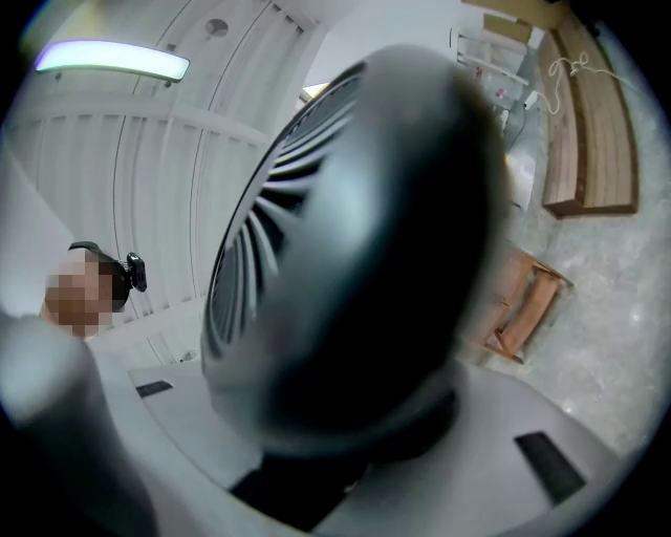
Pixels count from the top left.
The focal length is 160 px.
What's the camera depth reading for the spot at pixel [238, 177] in centimetres?
145 cm
Which is nearer in depth, the spot at pixel [216, 160] or the spot at pixel [215, 227]?
the spot at pixel [216, 160]
What's the depth of the spot at pixel [232, 174] in this frame in centimetres?
138 cm
Find out if the spot at pixel [277, 124] is farther than 80 cm from the camera
Write 1 for yes and 0 for no.
1
Is the spot at pixel [213, 197] more than 270 cm from where the picture was taken? Write 1 for yes and 0 for no.
0
Please tell me the depth of the spot at pixel [228, 166] as seen from the camera. Measure in centimetres.
131 cm
